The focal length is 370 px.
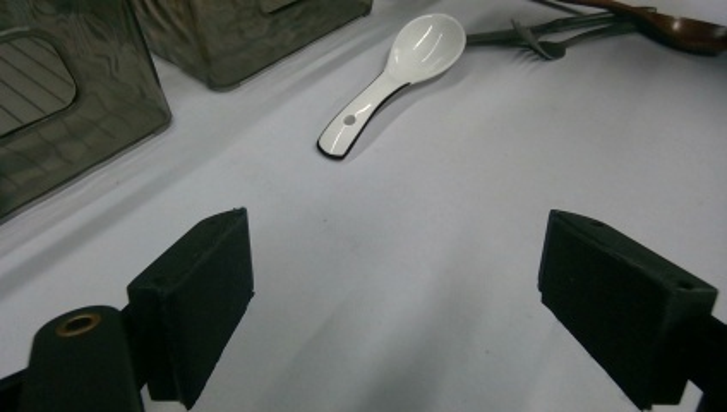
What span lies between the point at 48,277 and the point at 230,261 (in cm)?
10.5

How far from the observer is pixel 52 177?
0.153 m

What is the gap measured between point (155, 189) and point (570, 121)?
0.230 metres

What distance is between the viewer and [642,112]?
0.778 feet

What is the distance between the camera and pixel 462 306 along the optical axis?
14.4 centimetres

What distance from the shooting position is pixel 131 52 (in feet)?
0.508

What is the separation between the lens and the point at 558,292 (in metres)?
0.088

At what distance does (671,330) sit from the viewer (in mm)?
62

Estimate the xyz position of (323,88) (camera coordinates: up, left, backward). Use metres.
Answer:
(0.069, 0.024, -0.220)

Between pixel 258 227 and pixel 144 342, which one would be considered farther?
pixel 258 227

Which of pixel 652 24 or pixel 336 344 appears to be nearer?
pixel 336 344

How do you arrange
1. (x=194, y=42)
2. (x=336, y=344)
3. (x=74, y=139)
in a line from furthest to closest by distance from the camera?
(x=194, y=42), (x=74, y=139), (x=336, y=344)

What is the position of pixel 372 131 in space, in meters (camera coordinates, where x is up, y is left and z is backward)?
(0.040, -0.005, -0.201)

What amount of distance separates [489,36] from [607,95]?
9.0cm

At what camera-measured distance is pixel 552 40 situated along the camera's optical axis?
285 mm

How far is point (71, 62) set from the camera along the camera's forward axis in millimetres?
138

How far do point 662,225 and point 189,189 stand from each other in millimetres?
224

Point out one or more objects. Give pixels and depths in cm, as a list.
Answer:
- table cover [412, 258]: 15.5 cm
